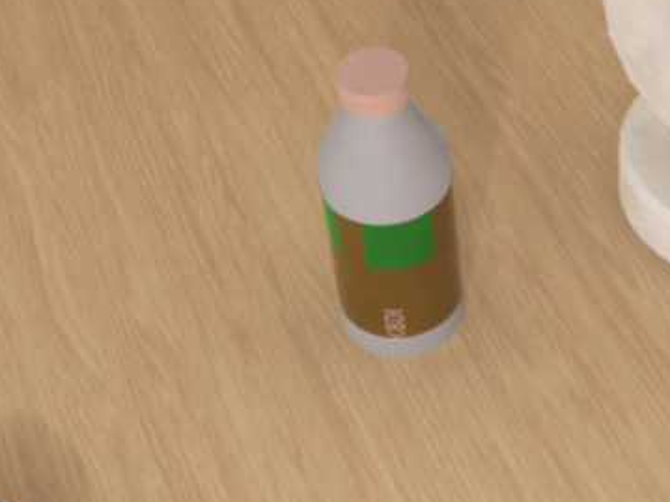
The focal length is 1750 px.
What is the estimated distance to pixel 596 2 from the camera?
982 mm

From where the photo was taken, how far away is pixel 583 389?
2.639 ft

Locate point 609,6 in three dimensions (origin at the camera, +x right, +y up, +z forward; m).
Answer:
(0.125, 0.112, 0.792)

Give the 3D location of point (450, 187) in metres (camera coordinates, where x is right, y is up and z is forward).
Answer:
(0.051, 0.028, 0.773)

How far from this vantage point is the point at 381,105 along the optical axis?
0.727m

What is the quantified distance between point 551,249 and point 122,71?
10.80 inches

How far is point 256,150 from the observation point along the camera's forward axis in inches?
36.72

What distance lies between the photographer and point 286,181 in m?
0.915

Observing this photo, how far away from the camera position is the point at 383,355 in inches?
32.70

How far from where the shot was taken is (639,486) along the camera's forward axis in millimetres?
766

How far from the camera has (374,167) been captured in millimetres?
743

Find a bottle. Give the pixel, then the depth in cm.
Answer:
(390, 209), 75.3 cm
